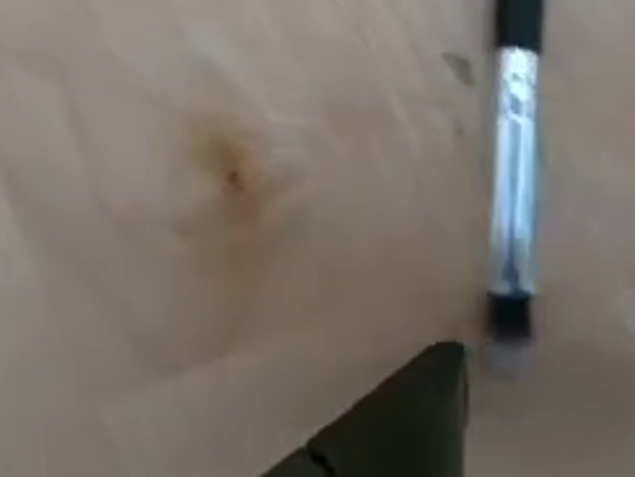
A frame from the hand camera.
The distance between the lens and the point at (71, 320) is 10.0 centimeters.
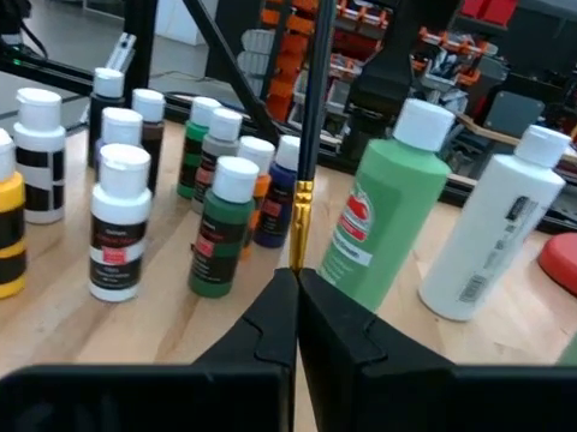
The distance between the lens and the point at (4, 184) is 19.4 centimeters.
